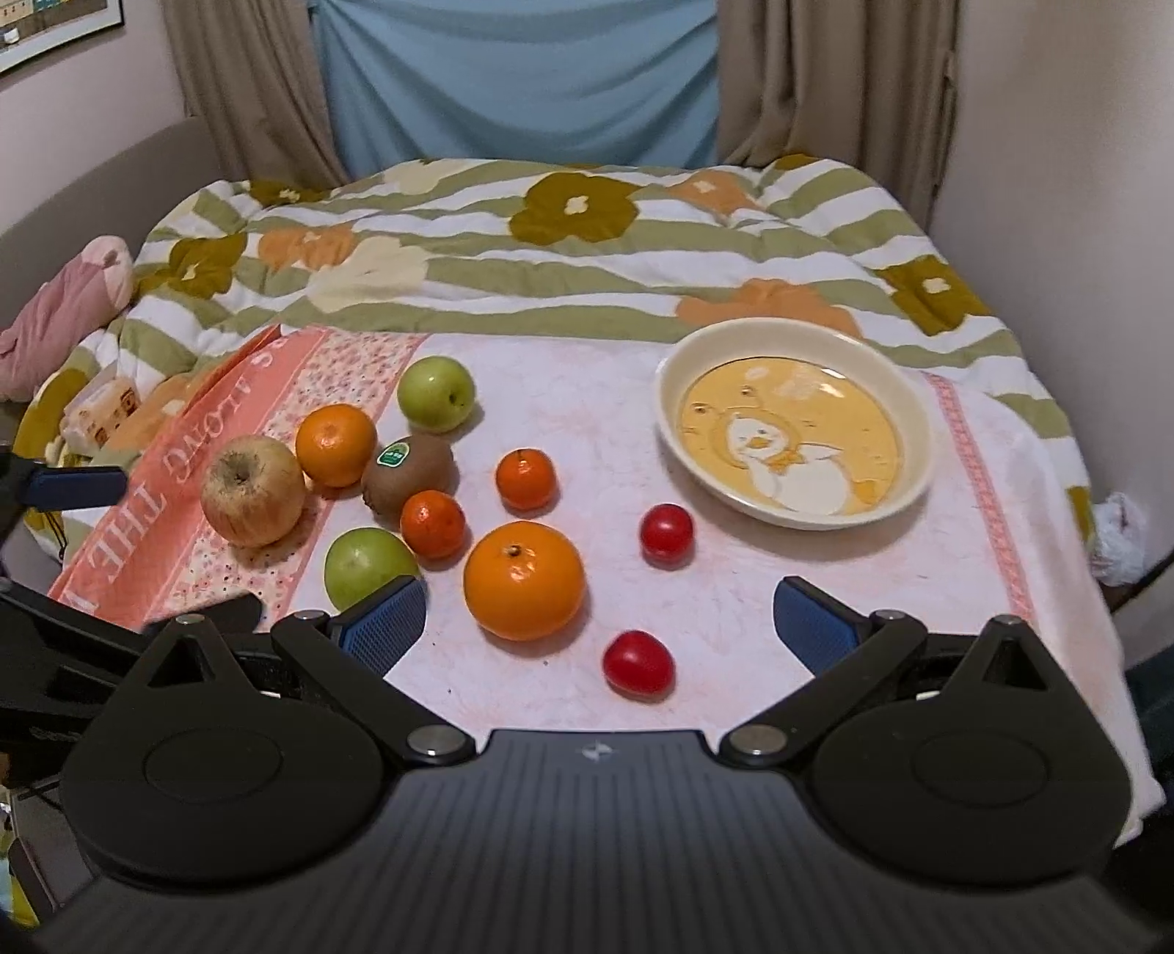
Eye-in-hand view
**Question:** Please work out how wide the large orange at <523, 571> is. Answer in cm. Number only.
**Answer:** 6

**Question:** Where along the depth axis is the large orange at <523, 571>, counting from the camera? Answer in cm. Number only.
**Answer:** 26

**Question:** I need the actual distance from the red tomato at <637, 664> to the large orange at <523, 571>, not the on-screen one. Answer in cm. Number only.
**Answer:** 7

